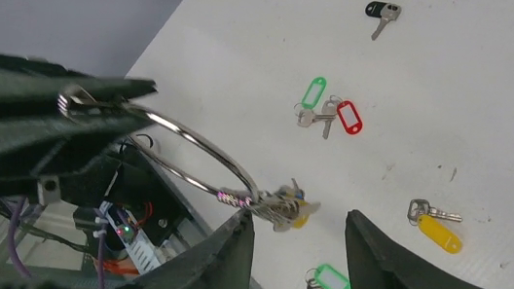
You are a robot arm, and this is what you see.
Tell me the distance from the viewpoint to the yellow tag seen at (430,227). 373 millimeters
What's the approach-axis offset to the red-tagged key from the fingertips? 278 millimeters
My fingers vs the red-tagged key: how far apart, left to right? Right 54 millimeters
Which way must you shift to be aligned with the yellow tag seen at (430,227): left or right? Right
